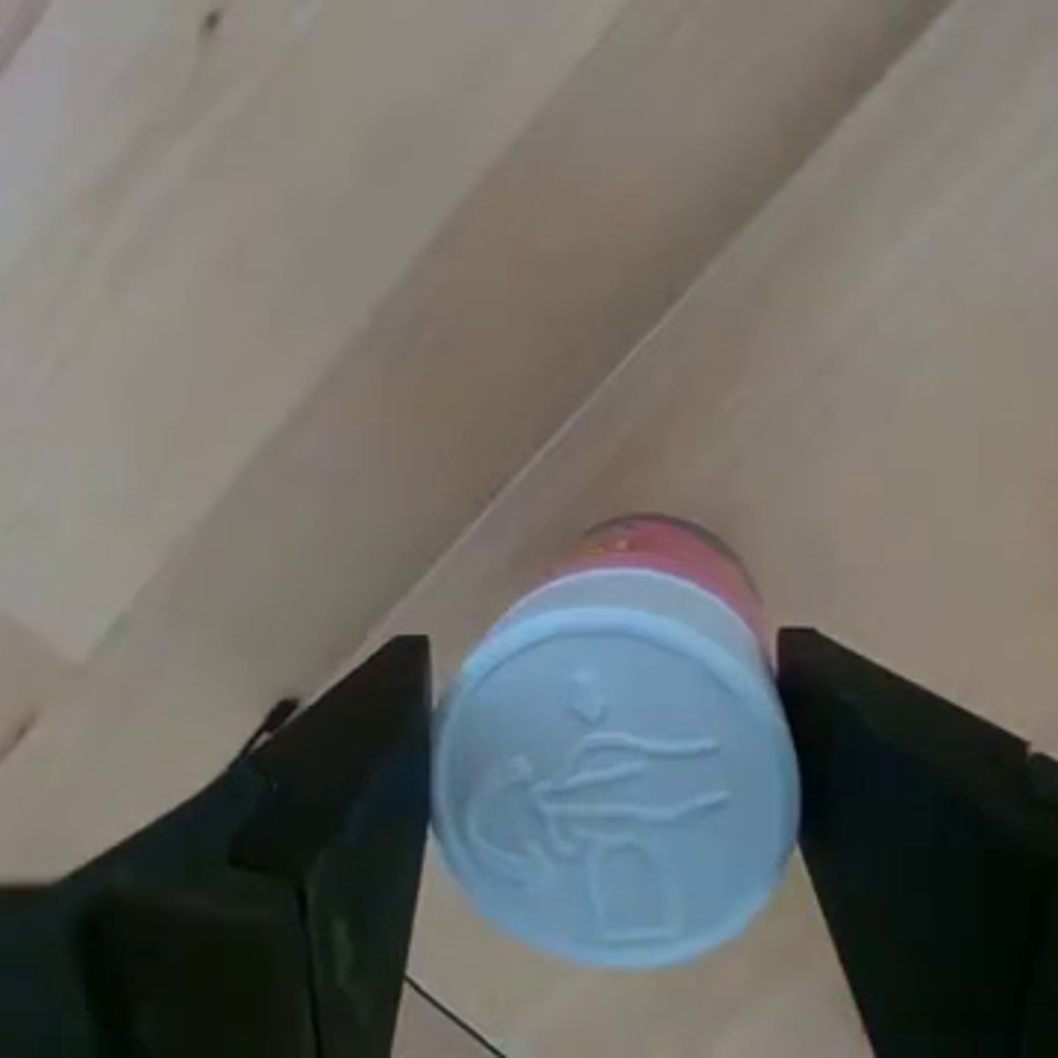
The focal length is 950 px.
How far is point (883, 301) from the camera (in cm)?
16.4
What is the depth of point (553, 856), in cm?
9.1
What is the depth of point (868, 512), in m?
0.173
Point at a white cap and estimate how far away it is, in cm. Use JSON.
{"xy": [615, 792], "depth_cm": 8.9}
